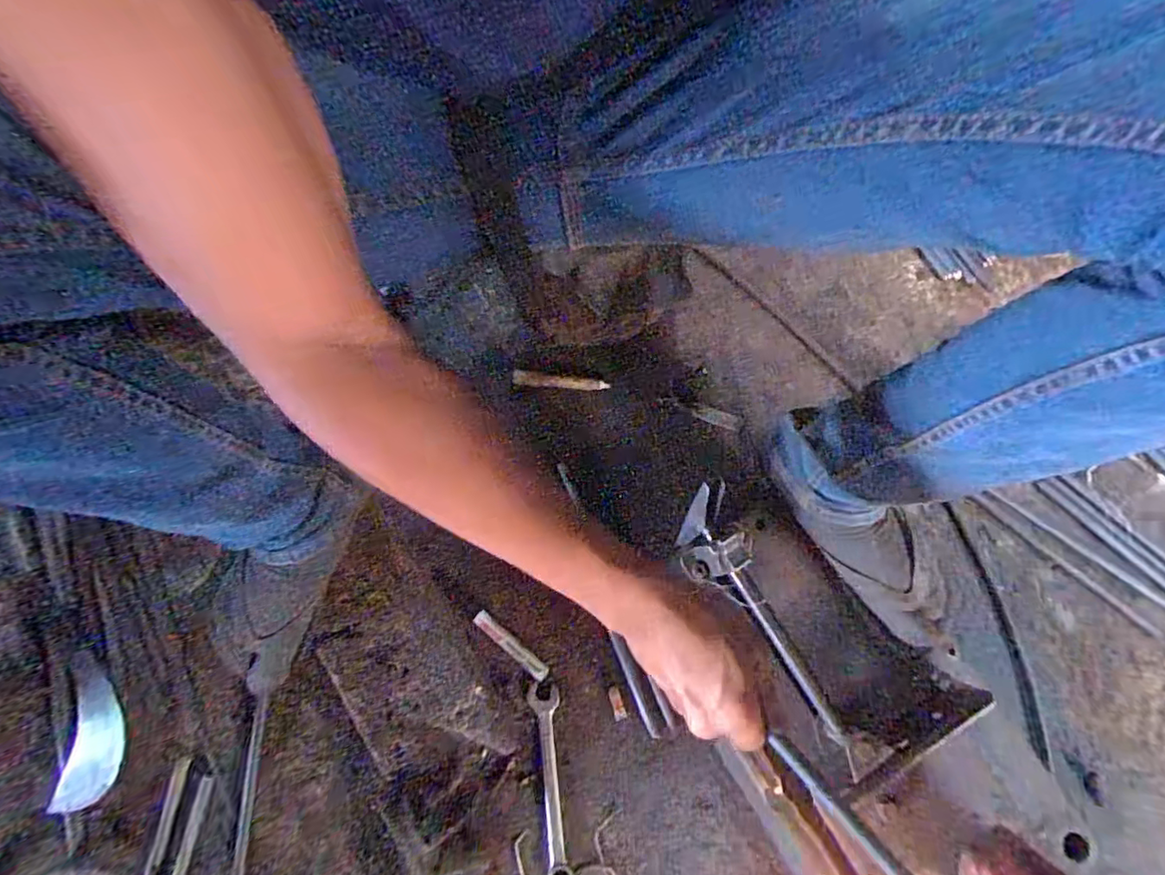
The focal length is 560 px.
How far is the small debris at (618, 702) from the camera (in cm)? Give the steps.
Edge pixels: (612, 686), (622, 721)
Real size ≈ 4.0 cm
Size in pixels = √((622 − 612)² + (721 − 686)²) = 36 px
Distance from the camera = focal length × real size / size in pixels = 560 × 4.0 / 36 = 62.2 cm
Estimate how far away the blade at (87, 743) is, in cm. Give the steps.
Edge pixels: (88, 653), (60, 815)
Real size ≈ 16.8 cm
Size in pixels = √((88 − 60)² + (815 − 653)²) = 164 px
Distance from the camera = focal length × real size / size in pixels = 560 × 16.8 / 164 = 57.4 cm
